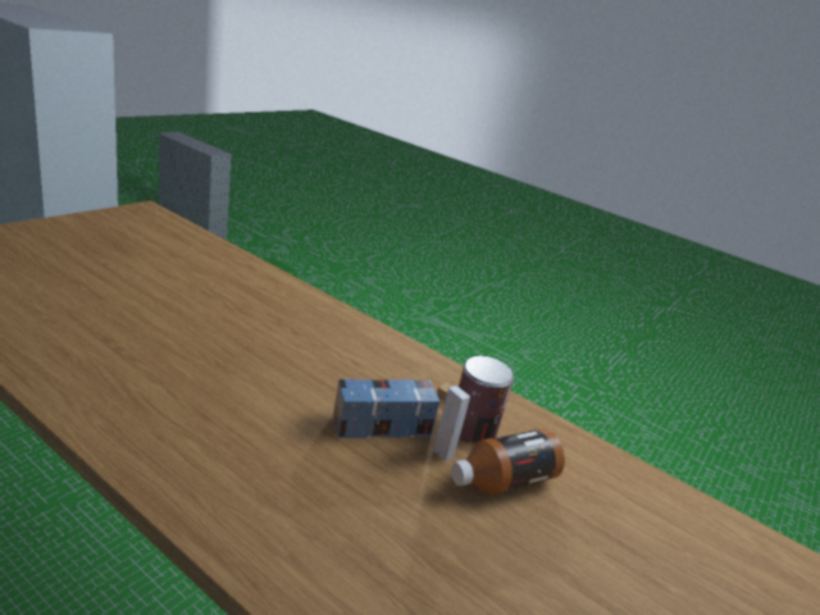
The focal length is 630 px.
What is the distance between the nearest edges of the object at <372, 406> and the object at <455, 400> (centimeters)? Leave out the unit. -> 2.4
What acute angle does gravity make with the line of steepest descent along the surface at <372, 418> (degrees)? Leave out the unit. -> 0
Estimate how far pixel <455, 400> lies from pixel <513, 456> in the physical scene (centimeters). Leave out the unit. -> 10.3
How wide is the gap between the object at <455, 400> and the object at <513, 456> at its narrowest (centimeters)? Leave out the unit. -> 2.6
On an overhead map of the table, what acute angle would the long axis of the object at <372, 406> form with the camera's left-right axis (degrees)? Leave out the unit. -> 14
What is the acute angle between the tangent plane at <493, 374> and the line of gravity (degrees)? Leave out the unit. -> 90
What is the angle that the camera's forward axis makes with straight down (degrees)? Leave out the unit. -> 64
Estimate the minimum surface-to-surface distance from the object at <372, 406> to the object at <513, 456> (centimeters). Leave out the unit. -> 7.7
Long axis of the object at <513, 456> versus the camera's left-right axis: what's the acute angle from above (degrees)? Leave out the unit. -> 27
